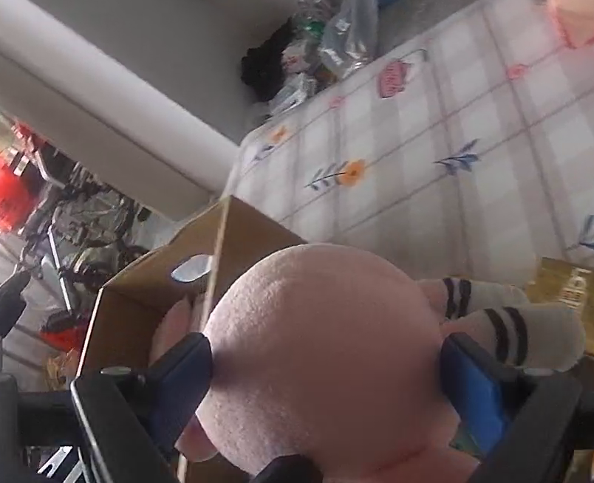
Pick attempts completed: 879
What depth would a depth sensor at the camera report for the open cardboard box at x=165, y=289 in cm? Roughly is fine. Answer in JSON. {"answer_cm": 70}
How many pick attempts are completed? 879 pick attempts are completed.
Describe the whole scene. A gripper with dark jaws and blue pads is around a soft pink plush toy with striped white legs. Behind it are an open cardboard box and a checked cloth printed with flowers. Plastic bags lie near the wall, and cluttered equipment with some red parts is at the left.
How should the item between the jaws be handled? Grip it gently but firmly, since it is soft and squashes easily.
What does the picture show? A gripper is at a pink plush toy beside an open cardboard box and a flowered, checked cloth.
